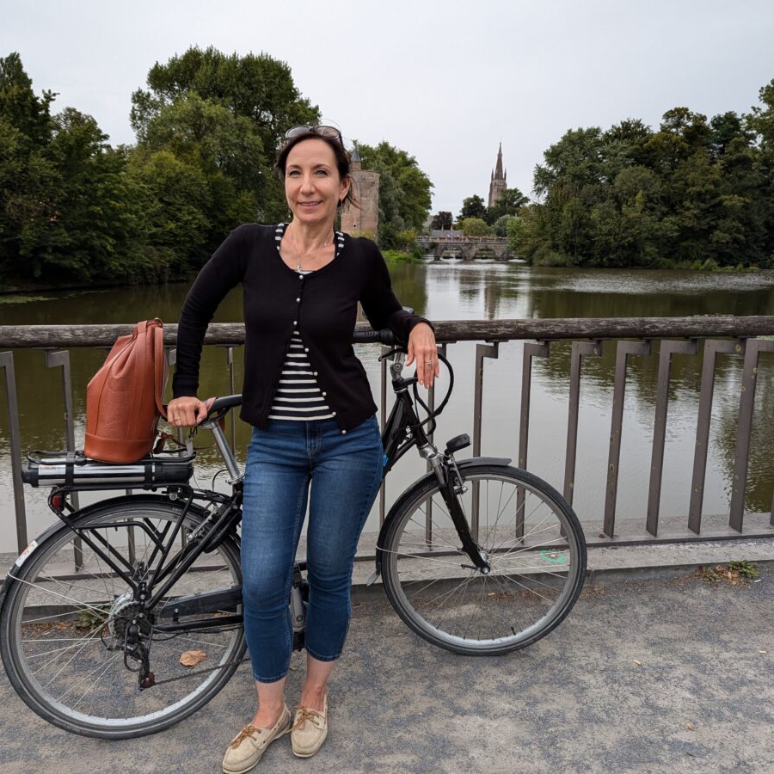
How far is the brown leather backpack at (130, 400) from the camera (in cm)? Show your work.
Edges: (139, 322), (133, 463)
True size: about 37.9 cm
Apparent size = sqrt((139 - 133)^2 + (463 - 322)^2) = 141 px
Focal length: about 780 px
Distance from the camera = focal length * true size / apparent size = 780 * 37.9 / 141 = 209.7 cm
